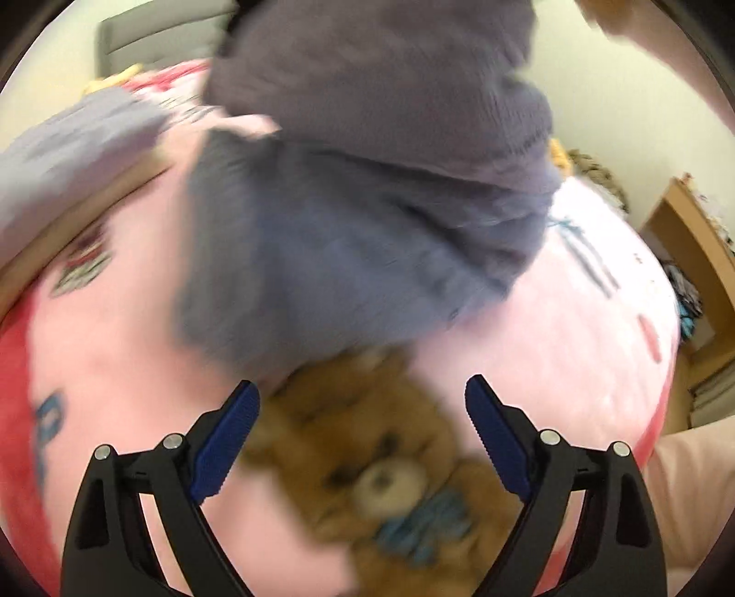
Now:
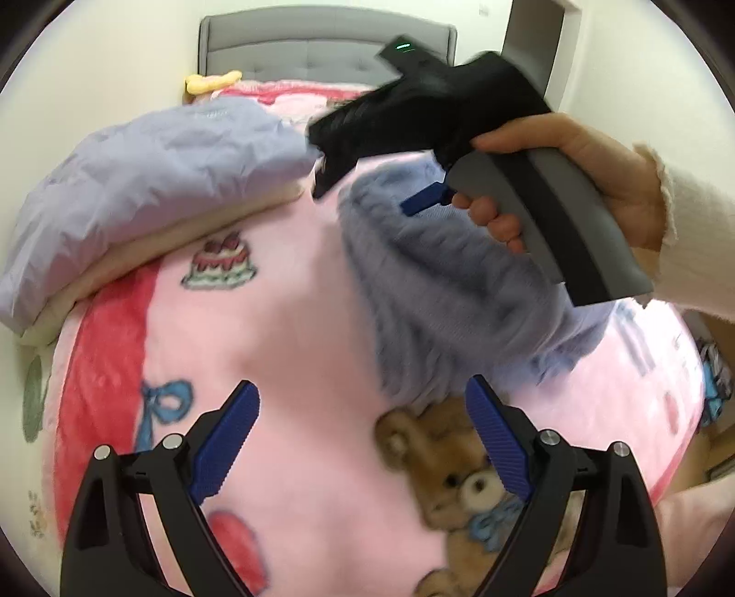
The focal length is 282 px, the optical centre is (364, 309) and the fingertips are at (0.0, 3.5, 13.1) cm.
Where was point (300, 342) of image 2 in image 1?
[160, 330]
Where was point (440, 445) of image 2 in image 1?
[311, 430]
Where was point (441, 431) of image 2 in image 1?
[312, 410]
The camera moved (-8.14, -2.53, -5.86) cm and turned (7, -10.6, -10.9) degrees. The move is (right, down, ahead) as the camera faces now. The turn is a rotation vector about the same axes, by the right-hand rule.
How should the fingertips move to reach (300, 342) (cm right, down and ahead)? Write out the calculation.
Match in image 1: (160, 330)
Lens distortion: too large to triangulate
Estimated depth ≈ 25.6 cm
Right of the camera ≈ -6.0 cm
Down from the camera ≈ 3.1 cm
Offset = (right, down, depth) - fingertips = (-6.0, 3.1, 25.6) - (0.0, 3.5, 13.1) = (-6.0, -0.4, 12.5) cm
Between the fingers? no
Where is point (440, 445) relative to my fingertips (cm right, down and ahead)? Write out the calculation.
Match in image 1: (311, 430)
Lens distortion: too large to triangulate
Estimated depth ≈ 20.4 cm
Right of the camera ≈ 6.2 cm
Down from the camera ≈ 11.0 cm
Offset = (right, down, depth) - fingertips = (6.2, 11.0, 20.4) - (0.0, 3.5, 13.1) = (6.2, 7.5, 7.3) cm
Between the fingers? no
